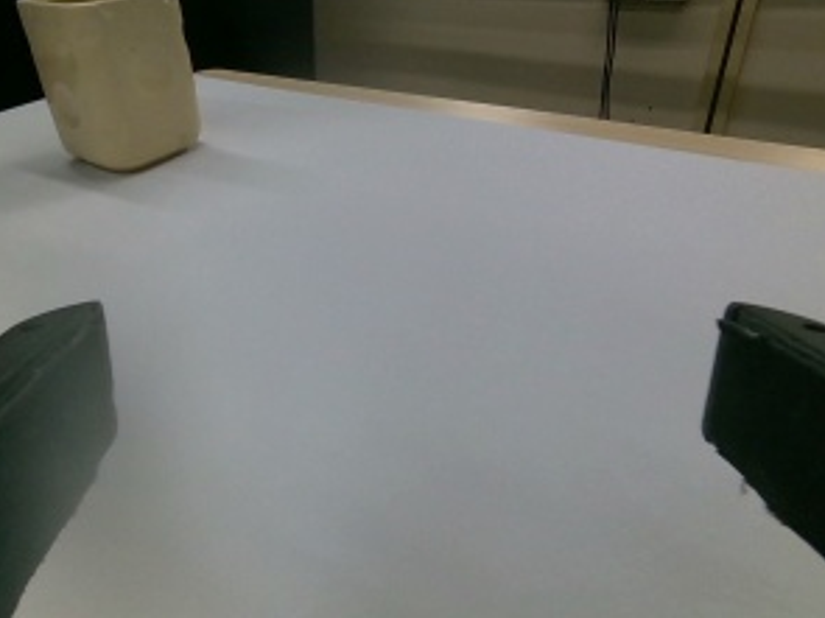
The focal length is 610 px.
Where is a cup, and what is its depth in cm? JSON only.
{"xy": [113, 79], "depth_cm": 37.7}
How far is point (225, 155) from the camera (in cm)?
43.2
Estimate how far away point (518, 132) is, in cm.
42.8
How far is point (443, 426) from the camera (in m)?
0.202
